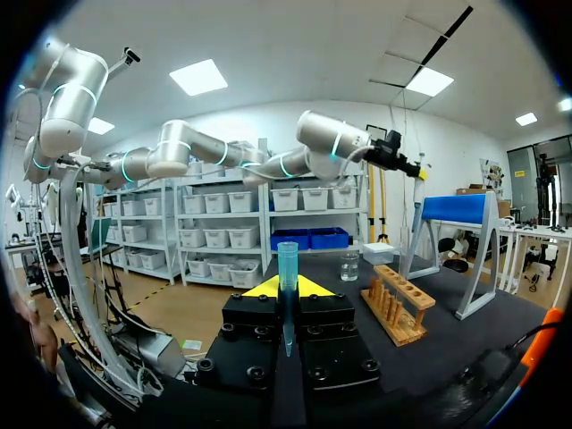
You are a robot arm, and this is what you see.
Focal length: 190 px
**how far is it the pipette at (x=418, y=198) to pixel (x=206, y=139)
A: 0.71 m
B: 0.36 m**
A

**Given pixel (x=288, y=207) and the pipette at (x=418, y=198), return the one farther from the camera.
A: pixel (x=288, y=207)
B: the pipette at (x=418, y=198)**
A

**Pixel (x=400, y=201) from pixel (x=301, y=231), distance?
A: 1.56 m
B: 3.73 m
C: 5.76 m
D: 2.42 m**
A

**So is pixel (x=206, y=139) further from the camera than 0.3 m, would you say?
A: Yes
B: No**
A

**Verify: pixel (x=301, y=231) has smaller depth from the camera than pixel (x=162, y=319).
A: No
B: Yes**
A

